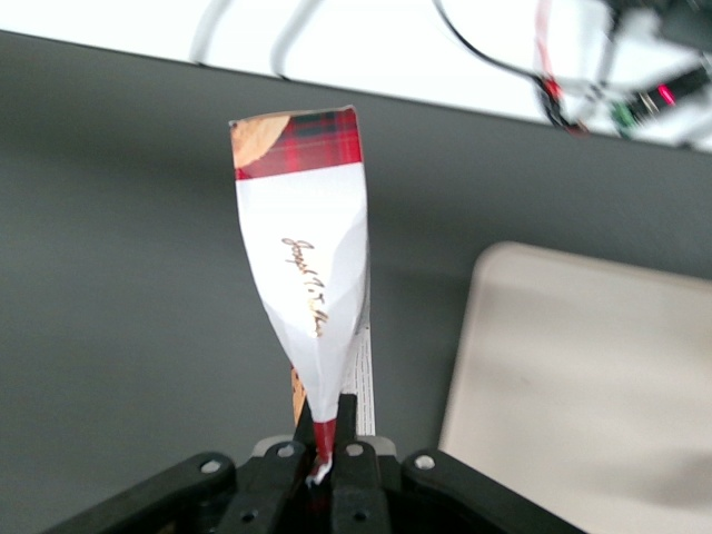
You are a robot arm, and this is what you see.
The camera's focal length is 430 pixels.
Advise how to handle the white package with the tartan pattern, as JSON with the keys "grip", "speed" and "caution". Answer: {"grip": "light but secure", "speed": "slow", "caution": "avoid squeezing harder, as the package could crease or its contents could break"}
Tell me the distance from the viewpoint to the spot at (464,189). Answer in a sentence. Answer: The distance between the lens and the spot at (464,189) is 43.4 centimetres.
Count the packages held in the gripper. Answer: There is one package in the gripper.
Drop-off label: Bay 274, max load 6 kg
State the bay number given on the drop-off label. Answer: Bay 274
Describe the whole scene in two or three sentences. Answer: A black gripper holds a tapered white package with a red tartan band and gold script lettering above a grey surface. A pale, round-cornered tray-like object lies to the right. Along the top is a bright white area with loose wires and some electronics.
